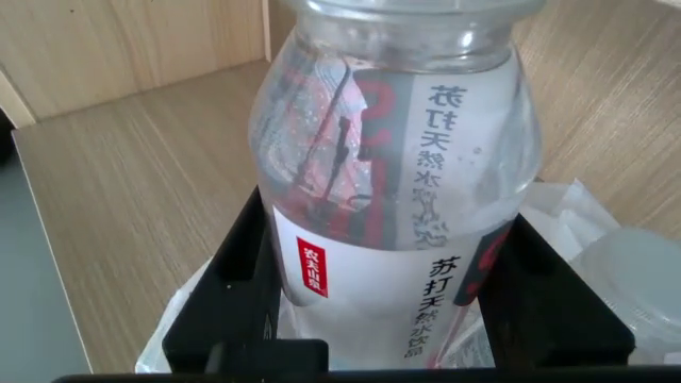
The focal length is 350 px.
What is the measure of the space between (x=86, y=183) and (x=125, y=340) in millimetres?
169

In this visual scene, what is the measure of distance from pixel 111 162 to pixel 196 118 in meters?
0.100

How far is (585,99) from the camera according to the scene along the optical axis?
1.036 feet

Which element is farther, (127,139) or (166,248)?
(127,139)

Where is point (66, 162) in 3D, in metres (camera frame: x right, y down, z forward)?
(-0.274, -0.028, 0.348)

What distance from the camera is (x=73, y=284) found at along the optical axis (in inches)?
10.64

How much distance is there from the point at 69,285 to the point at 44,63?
242mm

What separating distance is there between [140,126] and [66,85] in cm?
9.0

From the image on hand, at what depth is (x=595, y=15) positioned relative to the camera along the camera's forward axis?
0.936 ft

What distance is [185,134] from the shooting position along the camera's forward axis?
0.382 meters

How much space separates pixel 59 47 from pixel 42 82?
4.4 cm

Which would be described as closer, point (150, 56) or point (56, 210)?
point (56, 210)

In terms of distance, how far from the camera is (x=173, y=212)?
31.8 cm

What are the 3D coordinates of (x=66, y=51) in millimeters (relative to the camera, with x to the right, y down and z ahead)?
(-282, -146, 358)

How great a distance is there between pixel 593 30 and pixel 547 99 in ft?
0.232

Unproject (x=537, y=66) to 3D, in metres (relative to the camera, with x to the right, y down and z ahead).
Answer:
(0.201, -0.123, 0.337)

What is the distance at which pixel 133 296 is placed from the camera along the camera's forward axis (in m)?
0.268

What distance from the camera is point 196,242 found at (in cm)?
30.1

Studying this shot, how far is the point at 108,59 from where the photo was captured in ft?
1.262

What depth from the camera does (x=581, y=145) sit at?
335 millimetres
